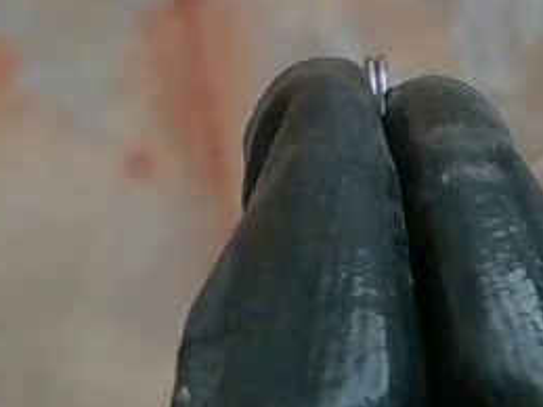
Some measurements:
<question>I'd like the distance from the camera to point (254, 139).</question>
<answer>86 mm</answer>
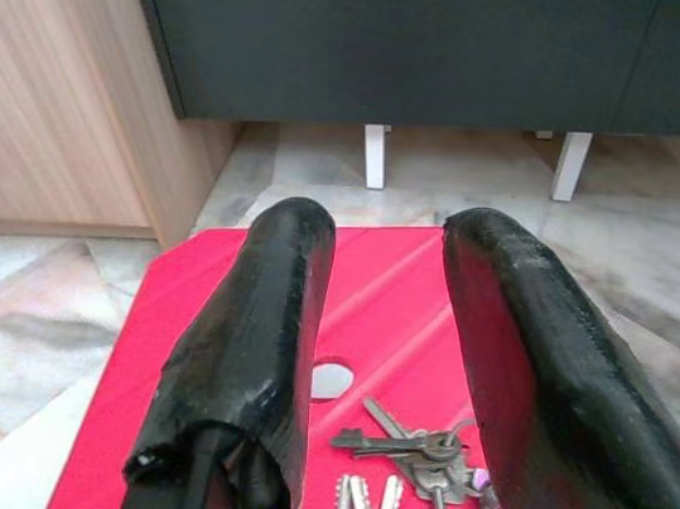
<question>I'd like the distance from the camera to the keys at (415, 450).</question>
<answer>230 mm</answer>
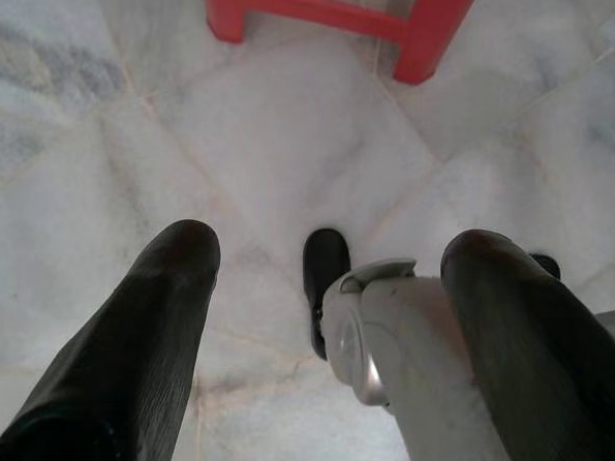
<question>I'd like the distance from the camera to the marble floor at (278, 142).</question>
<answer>615 mm</answer>
